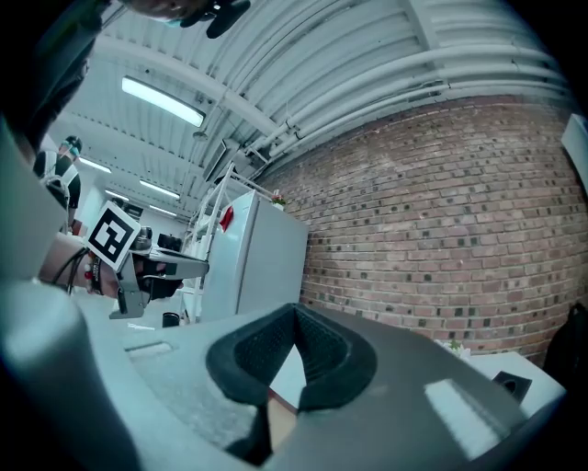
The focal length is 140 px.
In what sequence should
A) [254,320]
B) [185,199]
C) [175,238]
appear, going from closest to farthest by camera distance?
[254,320]
[185,199]
[175,238]

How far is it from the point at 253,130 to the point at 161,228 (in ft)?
23.41

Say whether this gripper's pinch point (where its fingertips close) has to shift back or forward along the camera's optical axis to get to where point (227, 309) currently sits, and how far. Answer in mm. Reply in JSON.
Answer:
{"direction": "forward", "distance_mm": 521}

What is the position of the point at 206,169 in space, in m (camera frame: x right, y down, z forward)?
(-1.791, -1.379, 2.576)

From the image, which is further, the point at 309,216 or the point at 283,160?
the point at 283,160

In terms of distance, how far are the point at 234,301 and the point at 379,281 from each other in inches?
32.94

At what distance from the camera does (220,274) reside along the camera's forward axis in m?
0.79

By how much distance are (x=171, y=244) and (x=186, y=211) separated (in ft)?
6.42

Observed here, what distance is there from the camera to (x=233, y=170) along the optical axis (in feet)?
6.62

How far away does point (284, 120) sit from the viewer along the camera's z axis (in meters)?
1.68

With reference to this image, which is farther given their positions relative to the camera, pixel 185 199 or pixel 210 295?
pixel 185 199

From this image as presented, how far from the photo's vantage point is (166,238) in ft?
19.05

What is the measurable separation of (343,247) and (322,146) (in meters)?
1.26

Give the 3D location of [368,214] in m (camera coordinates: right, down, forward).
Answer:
(0.559, -0.140, 0.919)

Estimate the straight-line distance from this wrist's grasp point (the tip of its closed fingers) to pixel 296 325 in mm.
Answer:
23

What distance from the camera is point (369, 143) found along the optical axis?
3.471ft

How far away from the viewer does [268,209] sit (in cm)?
87.0

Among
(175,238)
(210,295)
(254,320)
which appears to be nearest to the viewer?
(254,320)

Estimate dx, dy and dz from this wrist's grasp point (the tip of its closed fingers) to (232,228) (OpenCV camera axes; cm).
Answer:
(-35.0, -8.9, 72.9)

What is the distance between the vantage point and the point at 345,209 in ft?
3.50

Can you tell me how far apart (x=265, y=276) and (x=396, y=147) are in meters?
1.39

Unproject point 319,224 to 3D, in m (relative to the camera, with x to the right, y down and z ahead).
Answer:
(0.252, -0.092, 1.210)

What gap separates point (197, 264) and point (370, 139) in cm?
156.1

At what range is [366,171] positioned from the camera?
40.22 inches

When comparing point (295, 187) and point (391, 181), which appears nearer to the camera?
point (391, 181)

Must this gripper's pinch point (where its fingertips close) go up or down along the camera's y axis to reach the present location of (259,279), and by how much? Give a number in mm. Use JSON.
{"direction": "down", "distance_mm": 206}

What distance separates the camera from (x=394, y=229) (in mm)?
768
